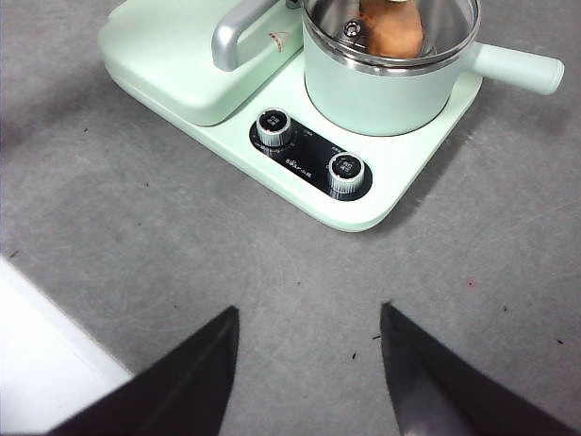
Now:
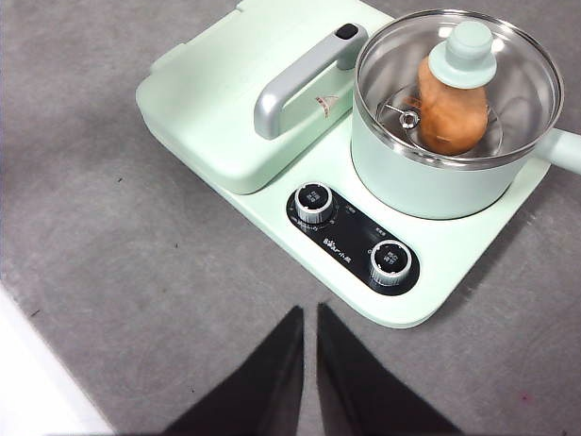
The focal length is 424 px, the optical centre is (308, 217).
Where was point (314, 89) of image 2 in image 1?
[266, 25]
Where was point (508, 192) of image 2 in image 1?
[445, 109]
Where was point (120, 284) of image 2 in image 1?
[95, 222]
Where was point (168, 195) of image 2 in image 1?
[134, 140]
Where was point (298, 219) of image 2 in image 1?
[261, 144]
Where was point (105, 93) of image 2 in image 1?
[62, 52]
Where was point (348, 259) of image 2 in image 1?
[309, 175]
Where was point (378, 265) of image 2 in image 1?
[336, 173]
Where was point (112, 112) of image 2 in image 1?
[71, 69]
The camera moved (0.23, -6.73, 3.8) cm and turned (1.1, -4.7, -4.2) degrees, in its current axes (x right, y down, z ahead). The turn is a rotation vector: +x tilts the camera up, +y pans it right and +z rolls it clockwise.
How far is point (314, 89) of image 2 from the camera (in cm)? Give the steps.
Same point in image 1: (266, 25)
Lens distortion: small
Without the rotation = (266, 25) rotated by (-1.1, 4.7, 4.2) degrees = (315, 34)
Disparity in y = 34 - 89 = -55 px
Pixels from centre = 34 - 217 = -183 px
Depth = (focal length × move down - pixels from centre × move ahead) / disparity = (424 × (-6.73) - (-183) × 3.8) / (-55) = (-2853.52 - (-695.4)) / (-55) = -2158.12 / (-55) = 39.2 cm
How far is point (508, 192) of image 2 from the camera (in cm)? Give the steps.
Same point in image 1: (445, 109)
Lens distortion: small
Without the rotation = (445, 109) rotated by (-1.1, 4.7, 4.2) degrees = (491, 126)
Disparity in y = 126 - 192 = -66 px
Pixels from centre = 126 - 217 = -91 px
Depth = (focal length × move down - pixels from centre × move ahead) / disparity = (424 × (-6.73) - (-91) × 3.8) / (-66) = (-2853.52 - (-345.8)) / (-66) = -2507.72 / (-66) = 38.0 cm
